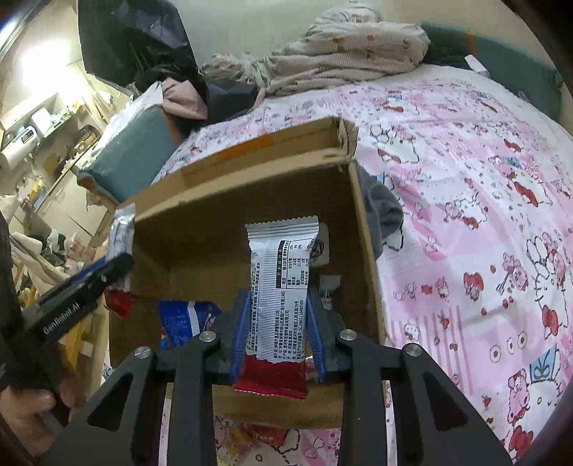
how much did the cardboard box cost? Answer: Can't tell the box's price from a photo.
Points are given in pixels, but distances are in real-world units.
Based on this photo, what's the distance between the point at x=350, y=336 and the point at x=328, y=423? Answer: About 0.087 metres
Is the point at x=400, y=191 nearer the camera than the point at x=112, y=267 is? True or false? Answer: False
Find the distance between the silver-red snack packet at pixel x=280, y=283 and the camera. Answer: About 0.111 metres
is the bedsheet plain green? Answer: no, white with a pink-red floral print
Could you check which is nearer to the camera, the point at x=338, y=171 or the point at x=358, y=368? Answer: The point at x=358, y=368
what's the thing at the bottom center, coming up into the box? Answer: black two-fingered gripper
